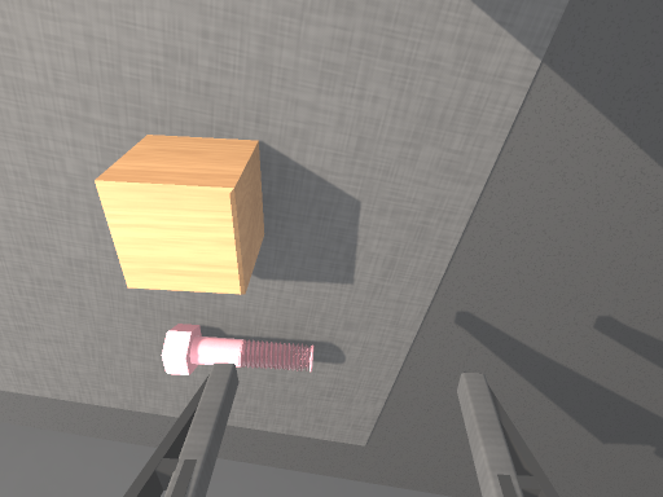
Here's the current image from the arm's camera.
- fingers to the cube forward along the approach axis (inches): 1.8
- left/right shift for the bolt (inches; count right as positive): -2.4
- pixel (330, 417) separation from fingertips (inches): 7.6
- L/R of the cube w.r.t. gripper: left
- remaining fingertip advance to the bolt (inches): 3.2
